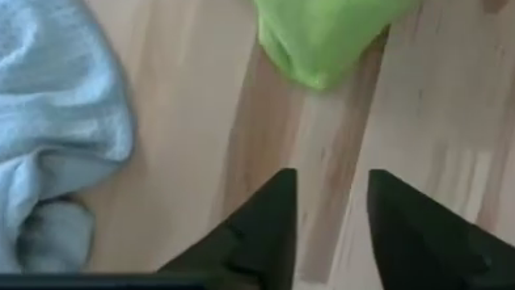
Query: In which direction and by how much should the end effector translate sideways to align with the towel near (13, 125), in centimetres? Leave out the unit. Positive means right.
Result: -18.4
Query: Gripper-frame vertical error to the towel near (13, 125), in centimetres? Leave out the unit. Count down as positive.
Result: 3.6
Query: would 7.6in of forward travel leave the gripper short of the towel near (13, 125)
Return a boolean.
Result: false
